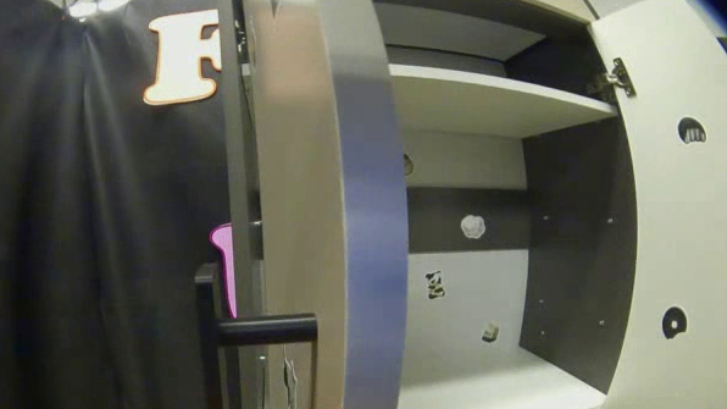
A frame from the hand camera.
1. Depth to the surface at [59, 404], please.
511 millimetres
2. What is the Euclidean distance between the surface at [523, 392] and the surface at [59, 404]?
887 millimetres
3. Given 100 millimetres, is the surface at [238, 65] nearer the camera than that? Write 1 for yes and 0 for no.
0
4. Estimate how far the surface at [106, 286] lies from the surface at [409, 300] in the physical scene.
683 millimetres
